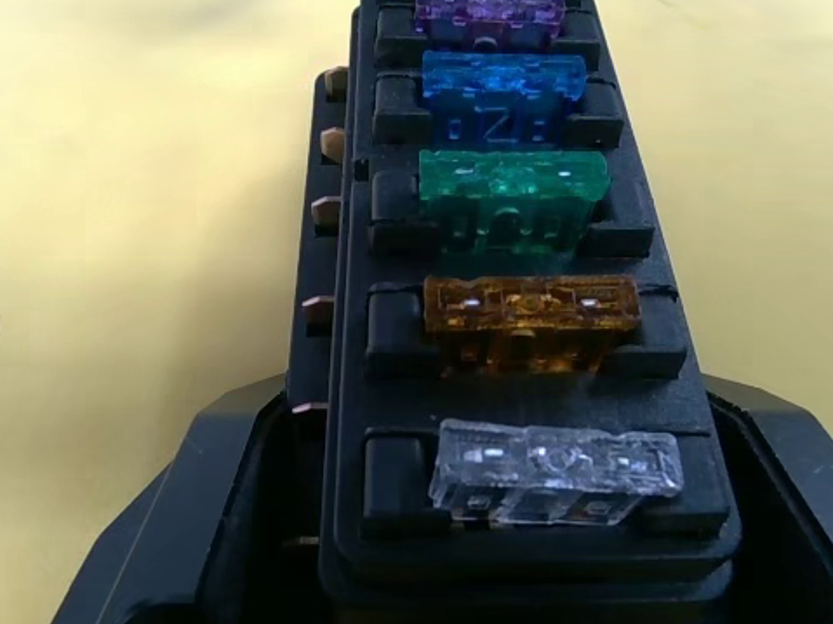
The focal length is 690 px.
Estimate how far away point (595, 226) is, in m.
0.080
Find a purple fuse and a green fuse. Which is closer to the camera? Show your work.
Purple fuse: pixel (456, 16), depth ≈ 9.8 cm
Green fuse: pixel (517, 200), depth ≈ 7.5 cm
Compare the depths: 7.5 < 9.8
Closer: green fuse
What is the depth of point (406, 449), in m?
0.063
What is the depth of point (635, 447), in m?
0.061
